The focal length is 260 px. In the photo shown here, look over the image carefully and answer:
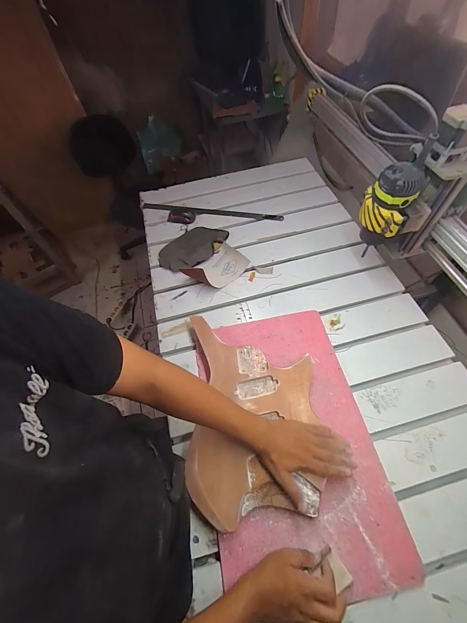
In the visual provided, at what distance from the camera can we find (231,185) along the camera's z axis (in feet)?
3.347

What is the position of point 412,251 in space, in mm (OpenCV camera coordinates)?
(432, -144, 630)

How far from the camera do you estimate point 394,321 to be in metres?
0.679

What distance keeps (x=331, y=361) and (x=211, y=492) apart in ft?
1.242

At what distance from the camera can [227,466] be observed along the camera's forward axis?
1.620 feet

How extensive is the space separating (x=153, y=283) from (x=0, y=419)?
0.618 metres

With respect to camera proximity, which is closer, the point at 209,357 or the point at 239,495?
the point at 239,495

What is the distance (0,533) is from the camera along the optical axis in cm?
18.2

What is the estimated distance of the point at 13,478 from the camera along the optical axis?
19.8 centimetres

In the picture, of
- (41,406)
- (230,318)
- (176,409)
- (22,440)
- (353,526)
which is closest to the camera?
(22,440)

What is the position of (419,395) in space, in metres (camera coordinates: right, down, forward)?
(0.420, 0.189, 0.583)

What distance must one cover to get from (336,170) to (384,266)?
655 mm

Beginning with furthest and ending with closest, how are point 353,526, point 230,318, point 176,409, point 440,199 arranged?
point 230,318 → point 440,199 → point 353,526 → point 176,409

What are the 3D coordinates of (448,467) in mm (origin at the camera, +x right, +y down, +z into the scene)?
(422, 306, 505)

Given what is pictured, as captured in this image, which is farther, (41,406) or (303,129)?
(303,129)

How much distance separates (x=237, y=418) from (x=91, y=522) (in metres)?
0.238

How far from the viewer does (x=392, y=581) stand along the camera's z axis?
0.420 m

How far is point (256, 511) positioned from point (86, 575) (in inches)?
13.47

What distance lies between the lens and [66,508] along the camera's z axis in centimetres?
23.1

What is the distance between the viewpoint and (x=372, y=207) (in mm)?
556

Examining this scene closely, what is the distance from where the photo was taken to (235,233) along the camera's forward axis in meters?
0.892

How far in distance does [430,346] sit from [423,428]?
202mm

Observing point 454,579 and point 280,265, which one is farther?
point 280,265
